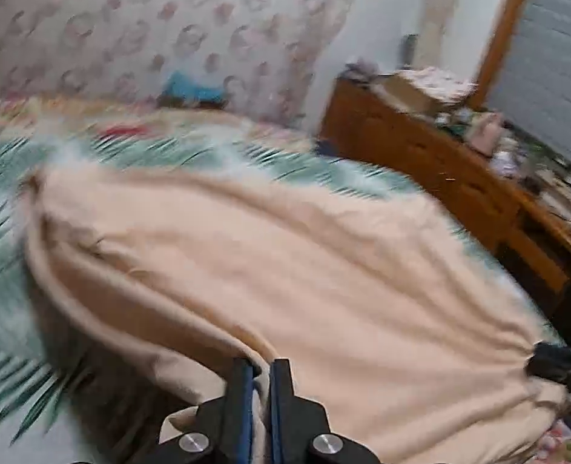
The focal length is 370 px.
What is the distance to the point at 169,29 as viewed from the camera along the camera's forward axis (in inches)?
68.99

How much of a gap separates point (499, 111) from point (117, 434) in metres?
2.175

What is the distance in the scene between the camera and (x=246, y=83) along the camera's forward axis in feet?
6.837

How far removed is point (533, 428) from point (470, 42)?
2.223 metres

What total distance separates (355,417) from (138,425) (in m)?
0.122

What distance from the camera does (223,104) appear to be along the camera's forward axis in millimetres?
1943

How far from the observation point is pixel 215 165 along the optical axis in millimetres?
439

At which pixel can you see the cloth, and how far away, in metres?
(272, 266), 0.287 metres

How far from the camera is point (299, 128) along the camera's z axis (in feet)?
7.778

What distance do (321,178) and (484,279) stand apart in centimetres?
24.9

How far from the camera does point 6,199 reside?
0.268 m

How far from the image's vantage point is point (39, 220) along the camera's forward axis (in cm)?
21.9

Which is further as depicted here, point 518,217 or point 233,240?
point 518,217

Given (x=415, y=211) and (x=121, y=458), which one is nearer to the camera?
(x=121, y=458)

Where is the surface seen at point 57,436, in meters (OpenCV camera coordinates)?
(-0.111, 0.096, 0.137)

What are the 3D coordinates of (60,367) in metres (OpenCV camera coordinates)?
(-0.123, 0.072, 0.170)

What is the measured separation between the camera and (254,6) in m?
1.836

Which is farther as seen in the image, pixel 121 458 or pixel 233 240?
pixel 233 240
